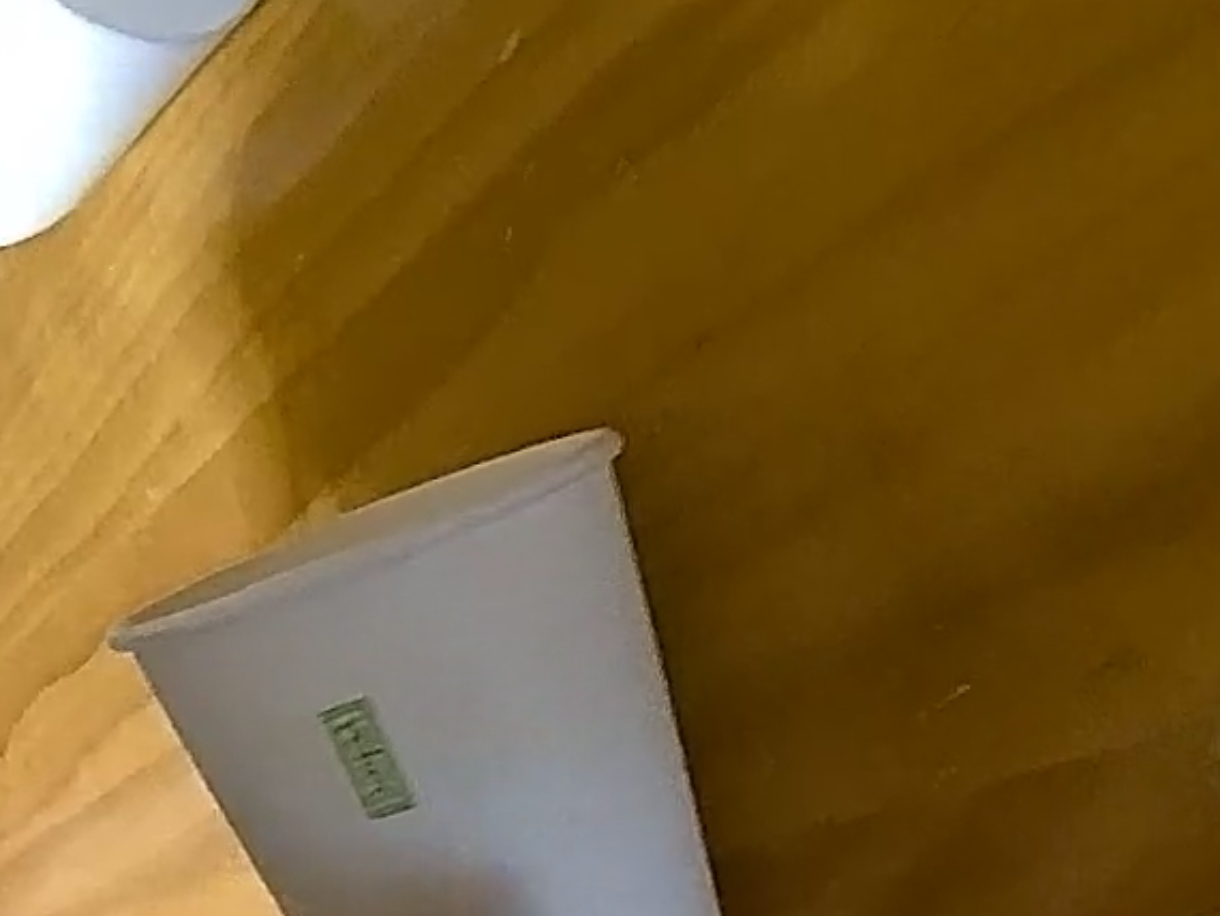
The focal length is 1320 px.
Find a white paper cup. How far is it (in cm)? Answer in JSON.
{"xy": [418, 707], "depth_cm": 14.7}
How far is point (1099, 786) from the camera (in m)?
0.143
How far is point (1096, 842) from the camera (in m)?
0.144
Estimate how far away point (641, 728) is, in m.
0.162
